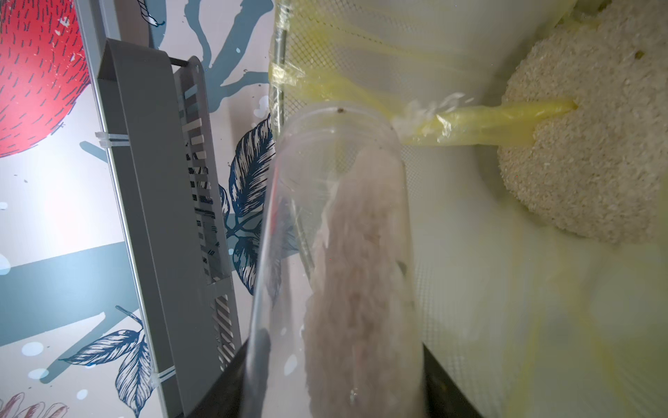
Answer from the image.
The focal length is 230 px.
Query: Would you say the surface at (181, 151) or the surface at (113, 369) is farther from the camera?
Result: surface at (113, 369)
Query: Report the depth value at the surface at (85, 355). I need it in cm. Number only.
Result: 30.9
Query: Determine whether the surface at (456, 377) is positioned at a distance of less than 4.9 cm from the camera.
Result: no
